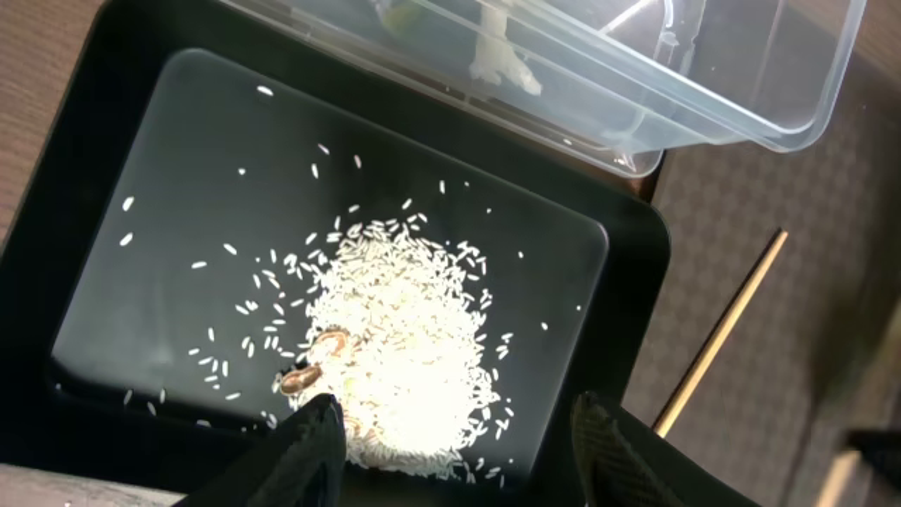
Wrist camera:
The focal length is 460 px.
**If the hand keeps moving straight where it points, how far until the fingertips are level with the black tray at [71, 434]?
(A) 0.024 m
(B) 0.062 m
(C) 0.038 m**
(B)

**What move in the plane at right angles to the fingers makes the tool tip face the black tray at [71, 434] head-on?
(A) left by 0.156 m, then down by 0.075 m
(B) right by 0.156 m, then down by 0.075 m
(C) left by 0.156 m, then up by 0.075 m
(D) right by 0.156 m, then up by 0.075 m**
(A)

